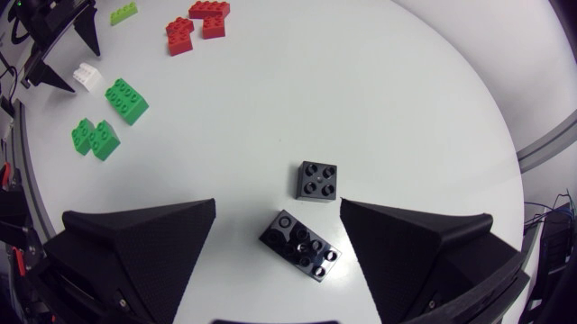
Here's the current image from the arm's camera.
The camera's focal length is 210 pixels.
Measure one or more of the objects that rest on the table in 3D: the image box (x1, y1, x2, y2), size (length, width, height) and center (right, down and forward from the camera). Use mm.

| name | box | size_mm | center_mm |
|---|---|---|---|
| black toy brick | [296, 161, 337, 200] | [32, 31, 22] | [24, 18, 179] |
| green toy brick | [105, 78, 149, 125] | [66, 31, 23] | [-188, -69, 174] |

